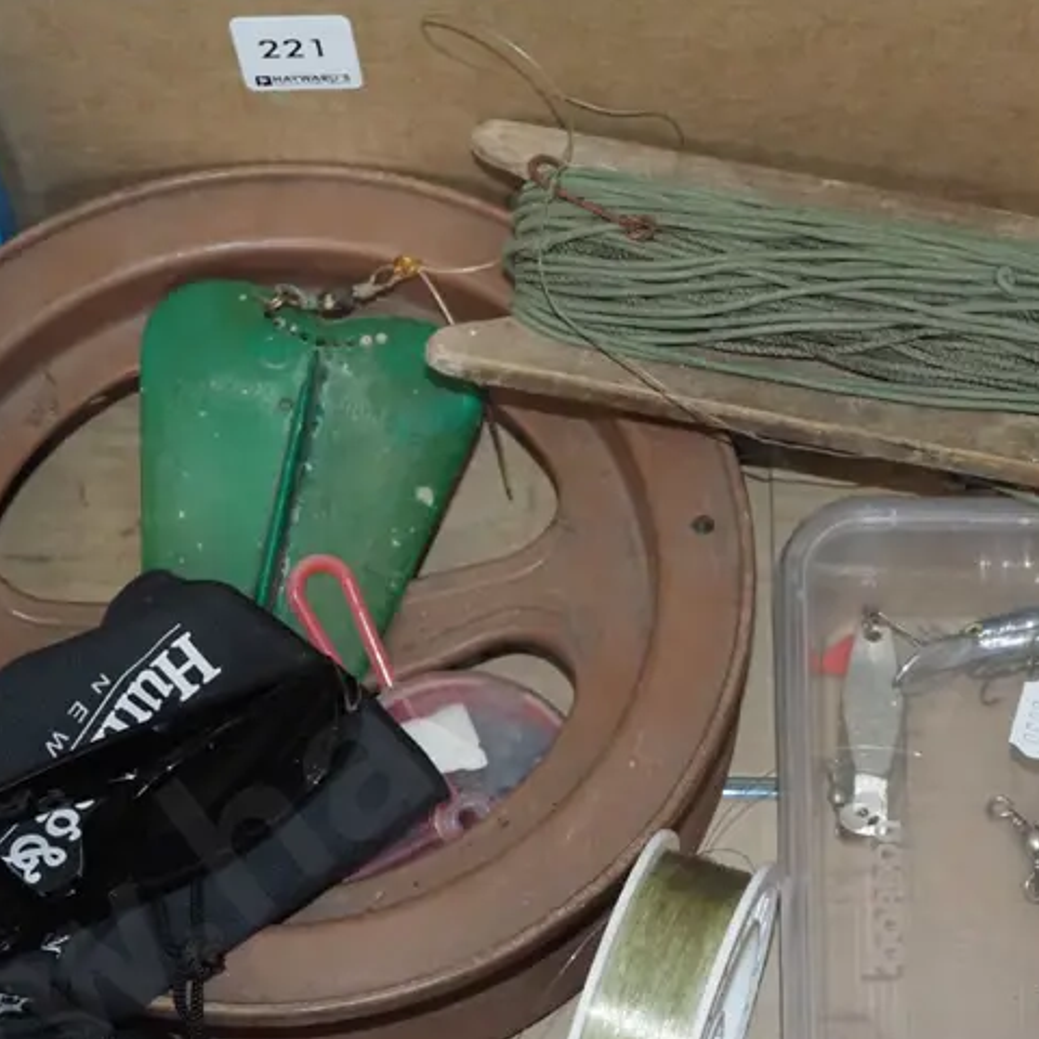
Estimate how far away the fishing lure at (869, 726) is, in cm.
64.0
